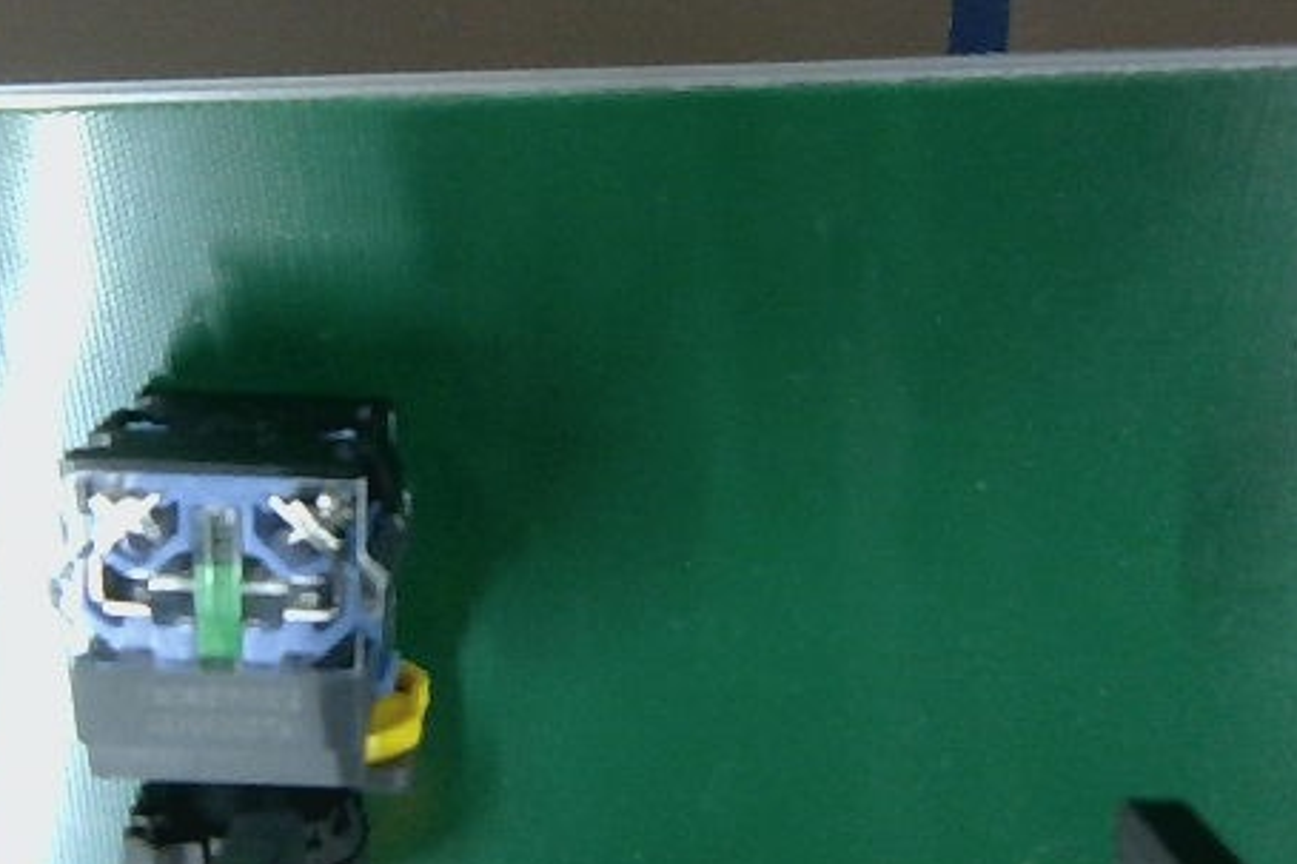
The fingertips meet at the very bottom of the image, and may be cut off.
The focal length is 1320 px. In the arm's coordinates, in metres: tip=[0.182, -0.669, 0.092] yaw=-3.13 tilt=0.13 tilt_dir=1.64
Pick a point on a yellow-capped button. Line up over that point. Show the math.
Yellow-capped button: at (232, 645)
Where the gripper would land: (691, 744)
Error right in the image ≈ -0.055 m
Error up in the image ≈ 0.027 m
Image right, in the arm's axes = (cos(yaw), sin(yaw)) = (cos(-3.13), sin(-3.13)) = (-1.000, -0.012)
Image up, in the arm's axes = (-sin(yaw), cos(yaw)) = (0.012, -1.000)
Move = error right * image right + error up * image up = -0.055 * (-1.000, -0.012) + 0.027 * (0.012, -1.000) = (0.055, -0.026) m
Goal = tip + move = (0.182, -0.669) + (0.055, -0.026) = (0.237, -0.695) m
Distance to move = sqrt(0.055^2 + (-0.026)^2) = 0.061 m
Lined up to begin with (within 0.02 m)? 0.061 >= 0.02, so no
